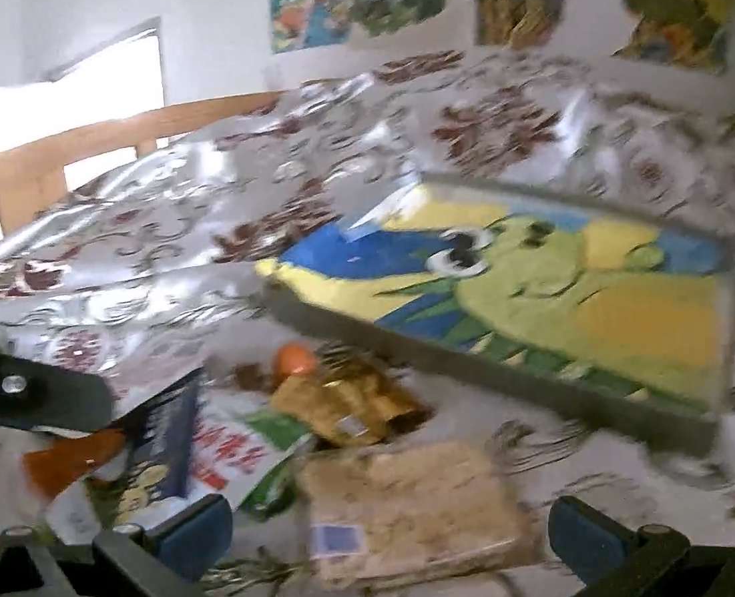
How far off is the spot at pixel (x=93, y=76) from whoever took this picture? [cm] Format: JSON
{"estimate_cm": 159.1}
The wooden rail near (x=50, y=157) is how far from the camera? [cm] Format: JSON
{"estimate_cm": 58.8}
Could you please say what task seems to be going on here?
A gripper seems to be approaching some packaged items on a patterned cloth, perhaps to pick one up.
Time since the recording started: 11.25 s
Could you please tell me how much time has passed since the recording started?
11.25 seconds have passed since the recording started.
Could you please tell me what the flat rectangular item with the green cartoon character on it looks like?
It looks like a shallow box or framed picture with grey sides.
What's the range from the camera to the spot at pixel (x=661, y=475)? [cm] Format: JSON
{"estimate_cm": 19.6}
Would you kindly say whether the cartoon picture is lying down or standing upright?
It is lying down on the patterned cloth.
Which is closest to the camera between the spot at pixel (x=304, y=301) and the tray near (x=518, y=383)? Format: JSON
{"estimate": "tray near (x=518, y=383)"}
